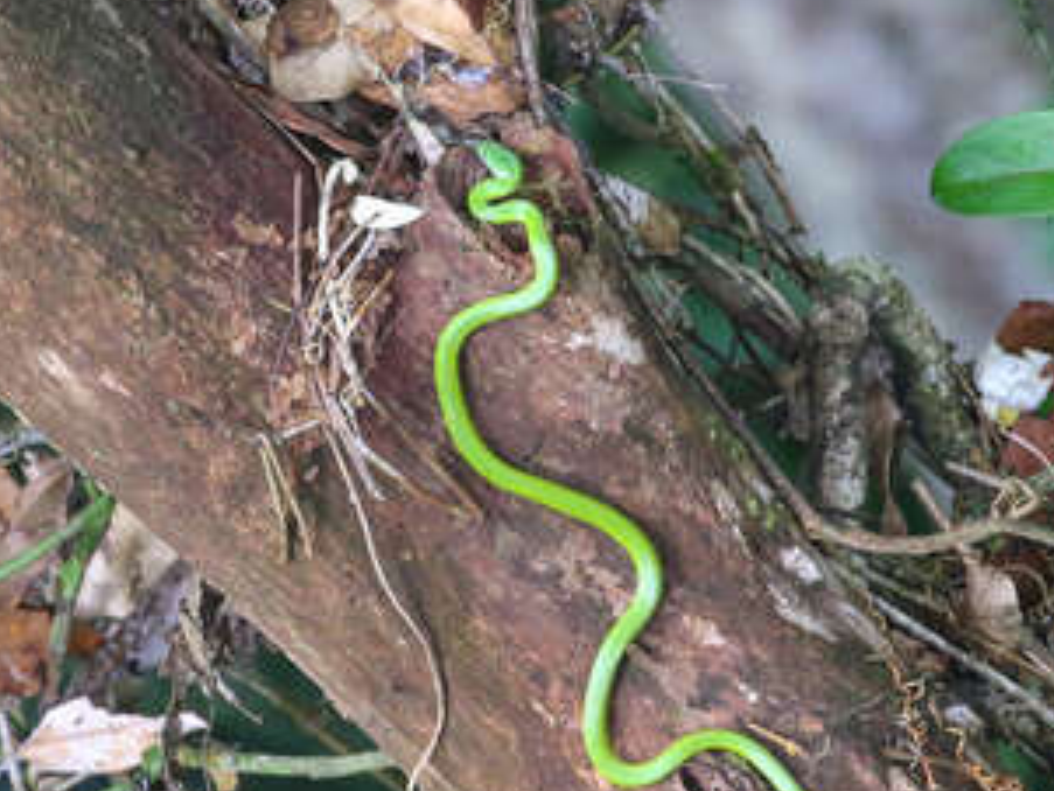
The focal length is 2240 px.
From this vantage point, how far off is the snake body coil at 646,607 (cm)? about 76.7 cm
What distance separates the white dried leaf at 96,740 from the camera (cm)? about 91.8 cm
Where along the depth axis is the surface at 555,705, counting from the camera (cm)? about 77.1 cm
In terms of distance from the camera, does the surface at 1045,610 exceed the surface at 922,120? no
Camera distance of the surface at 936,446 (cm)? about 96.3 cm
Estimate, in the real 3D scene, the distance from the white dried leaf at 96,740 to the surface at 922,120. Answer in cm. about 53.7 cm
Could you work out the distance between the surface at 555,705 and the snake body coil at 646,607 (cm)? about 4.6 cm
